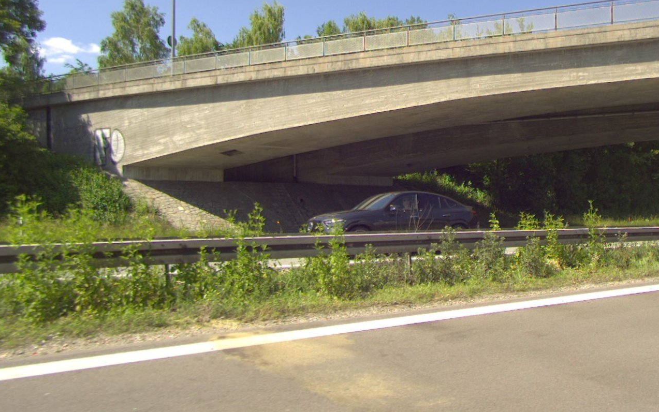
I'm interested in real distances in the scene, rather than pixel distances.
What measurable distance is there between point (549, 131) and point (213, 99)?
63.1ft

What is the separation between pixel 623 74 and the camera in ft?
62.6

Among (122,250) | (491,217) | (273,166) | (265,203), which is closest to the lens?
(122,250)

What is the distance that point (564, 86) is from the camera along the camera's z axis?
20.6 meters

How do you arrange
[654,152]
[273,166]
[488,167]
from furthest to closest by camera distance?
[654,152]
[488,167]
[273,166]

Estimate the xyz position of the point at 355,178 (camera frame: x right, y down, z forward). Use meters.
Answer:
(1.92, -1.92, 36.91)

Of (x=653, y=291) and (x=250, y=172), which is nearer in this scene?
(x=653, y=291)

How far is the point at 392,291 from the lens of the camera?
6.92 meters

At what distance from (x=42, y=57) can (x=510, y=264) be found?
7054 cm

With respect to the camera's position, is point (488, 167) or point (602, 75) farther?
point (488, 167)

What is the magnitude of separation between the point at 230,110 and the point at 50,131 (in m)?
13.3

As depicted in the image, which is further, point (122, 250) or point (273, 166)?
point (273, 166)

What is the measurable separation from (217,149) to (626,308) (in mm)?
25846

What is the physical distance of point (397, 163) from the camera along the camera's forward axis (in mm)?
35305

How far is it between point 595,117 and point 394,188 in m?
14.4

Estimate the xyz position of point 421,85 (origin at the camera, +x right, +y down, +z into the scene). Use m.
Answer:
(4.13, -5.19, 22.48)

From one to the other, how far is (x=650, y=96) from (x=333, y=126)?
15.2 meters

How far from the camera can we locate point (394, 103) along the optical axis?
23.1 m

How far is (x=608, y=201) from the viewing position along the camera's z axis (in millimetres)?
44145

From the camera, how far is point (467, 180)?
130 feet

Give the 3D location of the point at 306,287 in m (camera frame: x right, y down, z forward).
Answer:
(-0.31, 1.10, 7.26)

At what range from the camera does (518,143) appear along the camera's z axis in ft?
104

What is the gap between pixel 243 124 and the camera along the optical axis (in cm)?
2656
